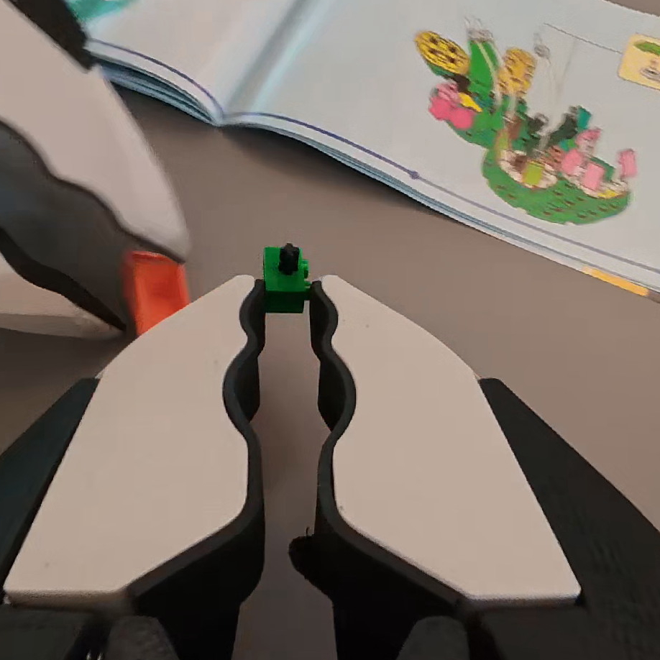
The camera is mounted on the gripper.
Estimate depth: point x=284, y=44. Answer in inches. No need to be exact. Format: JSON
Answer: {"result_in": 9}
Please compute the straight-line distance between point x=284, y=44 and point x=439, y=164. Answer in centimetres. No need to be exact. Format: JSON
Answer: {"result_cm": 8}
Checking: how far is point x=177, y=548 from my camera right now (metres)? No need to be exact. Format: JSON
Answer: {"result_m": 0.07}
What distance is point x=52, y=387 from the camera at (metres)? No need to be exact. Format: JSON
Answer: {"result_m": 0.17}
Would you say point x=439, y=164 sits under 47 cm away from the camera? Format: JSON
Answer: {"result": true}
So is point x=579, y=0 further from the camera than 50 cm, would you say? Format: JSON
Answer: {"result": false}
